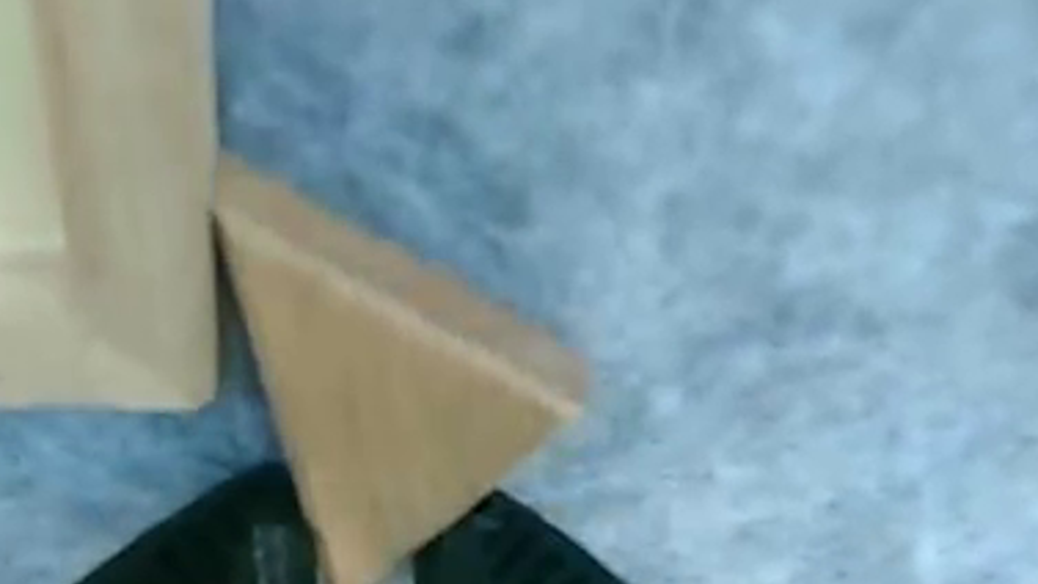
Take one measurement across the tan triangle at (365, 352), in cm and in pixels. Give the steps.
True size: about 2.0 cm
Opposite edges: (265, 386), (505, 307)
Size in pixels = sqrt((505 - 265)^2 + (386 - 307)^2) = 253 px
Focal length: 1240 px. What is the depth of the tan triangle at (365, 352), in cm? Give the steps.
Depth = focal length * true size / size in pixels = 1240 * 2.0 / 253 = 9.8 cm
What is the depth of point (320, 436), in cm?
9.7
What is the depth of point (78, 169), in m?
0.081
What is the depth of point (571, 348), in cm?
10.4
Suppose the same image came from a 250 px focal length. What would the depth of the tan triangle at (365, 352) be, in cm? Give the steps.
Depth = focal length * true size / size in pixels = 250 * 2.0 / 253 = 2.0 cm
